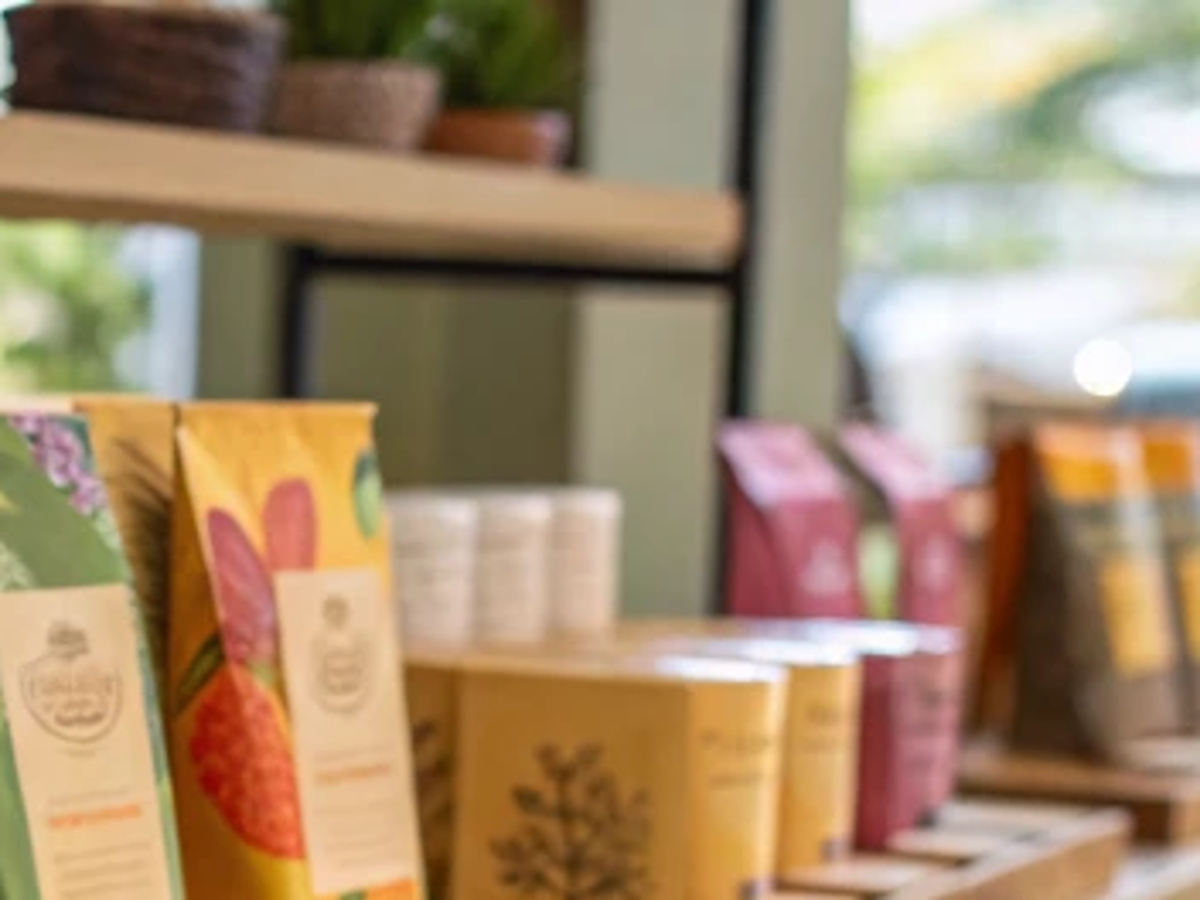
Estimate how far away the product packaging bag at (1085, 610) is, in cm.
218.0
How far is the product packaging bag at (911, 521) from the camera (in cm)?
206.6
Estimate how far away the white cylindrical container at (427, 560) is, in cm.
160.0
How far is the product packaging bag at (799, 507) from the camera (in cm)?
192.3
